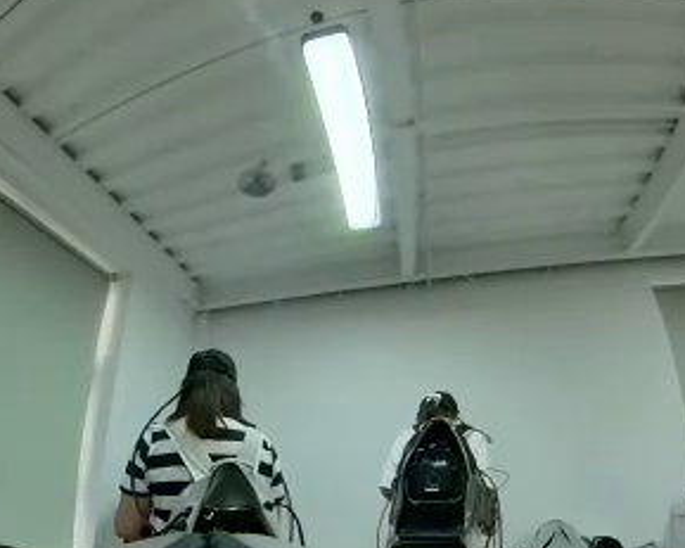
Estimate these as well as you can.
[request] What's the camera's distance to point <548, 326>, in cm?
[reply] It's about 381.3 centimeters away.
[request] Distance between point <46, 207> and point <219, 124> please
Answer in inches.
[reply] I'd say 60.3 inches.
